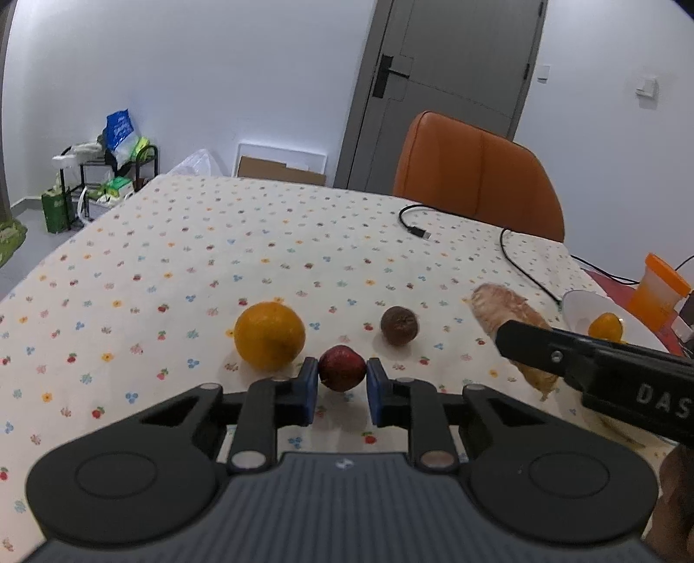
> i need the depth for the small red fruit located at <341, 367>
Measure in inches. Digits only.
5.8
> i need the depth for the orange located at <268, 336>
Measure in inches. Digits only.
6.3
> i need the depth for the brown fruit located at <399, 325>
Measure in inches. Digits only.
8.2
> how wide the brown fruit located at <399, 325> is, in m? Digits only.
0.027
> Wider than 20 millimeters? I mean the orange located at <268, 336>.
yes
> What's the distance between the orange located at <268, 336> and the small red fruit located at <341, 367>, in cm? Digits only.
4.1
